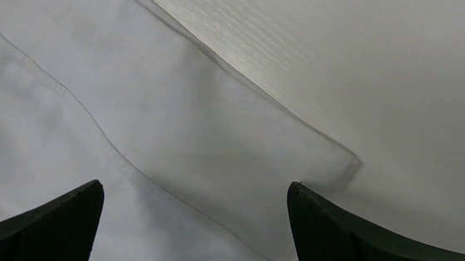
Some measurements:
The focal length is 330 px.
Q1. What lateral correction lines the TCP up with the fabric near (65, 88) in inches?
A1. 3.1 inches left

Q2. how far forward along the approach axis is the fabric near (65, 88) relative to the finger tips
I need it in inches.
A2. 2.7 inches

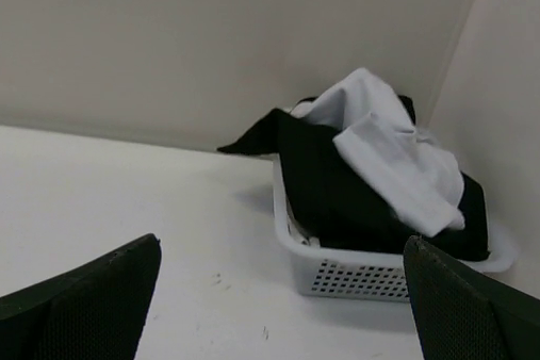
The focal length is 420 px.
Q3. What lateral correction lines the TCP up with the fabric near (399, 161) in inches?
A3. 4.6 inches right

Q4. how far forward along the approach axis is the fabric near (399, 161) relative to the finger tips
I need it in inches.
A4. 9.4 inches

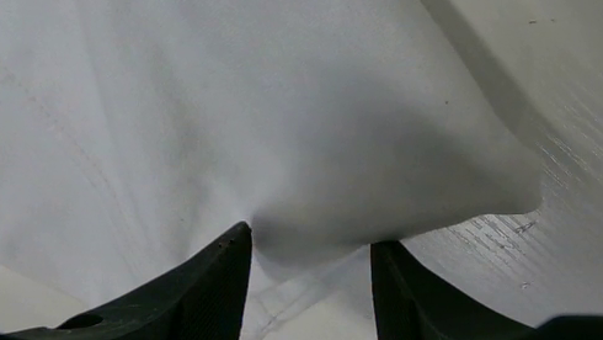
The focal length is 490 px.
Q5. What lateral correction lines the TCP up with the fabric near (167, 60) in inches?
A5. 1.7 inches left

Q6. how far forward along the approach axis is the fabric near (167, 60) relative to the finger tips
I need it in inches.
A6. 1.5 inches

